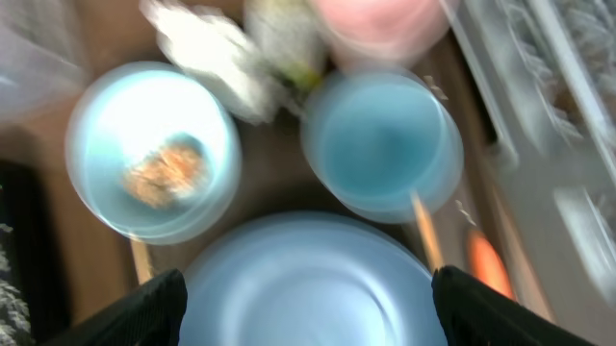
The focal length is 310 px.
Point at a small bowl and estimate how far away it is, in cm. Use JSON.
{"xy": [146, 107], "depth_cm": 23.4}
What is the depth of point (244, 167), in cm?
26.2
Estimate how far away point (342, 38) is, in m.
0.17
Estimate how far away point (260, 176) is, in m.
0.26
